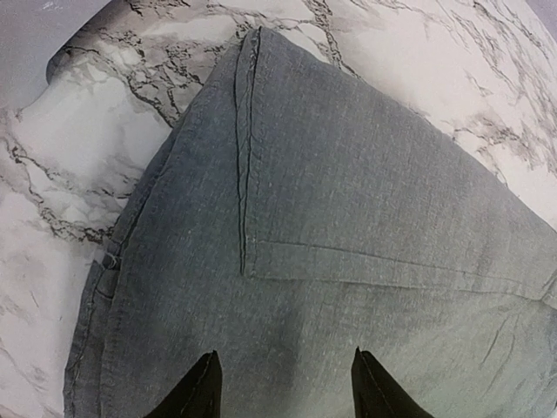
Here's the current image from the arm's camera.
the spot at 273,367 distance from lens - 0.135 meters
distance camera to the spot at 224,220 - 0.130 meters
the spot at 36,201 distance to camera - 0.105 meters
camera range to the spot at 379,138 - 0.150 meters
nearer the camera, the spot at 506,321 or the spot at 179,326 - the spot at 179,326
